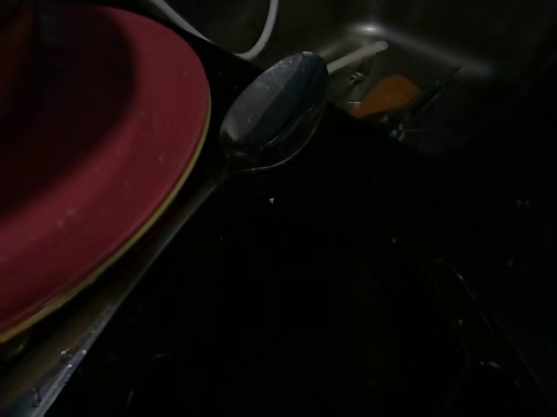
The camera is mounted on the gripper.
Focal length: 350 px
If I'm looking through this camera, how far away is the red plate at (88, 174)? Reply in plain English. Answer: The camera sees the red plate at (88, 174) at a depth of 13.9 centimeters.
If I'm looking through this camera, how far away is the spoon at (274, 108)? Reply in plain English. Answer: The camera sees the spoon at (274, 108) at a depth of 15.0 centimeters.
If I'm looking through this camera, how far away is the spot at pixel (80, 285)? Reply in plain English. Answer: The camera sees the spot at pixel (80, 285) at a depth of 9.6 centimeters.
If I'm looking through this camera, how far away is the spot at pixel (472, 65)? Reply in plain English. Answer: The camera sees the spot at pixel (472, 65) at a depth of 57.9 centimeters.
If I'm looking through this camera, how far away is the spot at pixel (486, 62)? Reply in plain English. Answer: The camera sees the spot at pixel (486, 62) at a depth of 56.3 centimeters.
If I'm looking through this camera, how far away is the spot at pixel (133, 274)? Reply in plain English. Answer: The camera sees the spot at pixel (133, 274) at a depth of 8.8 centimeters.
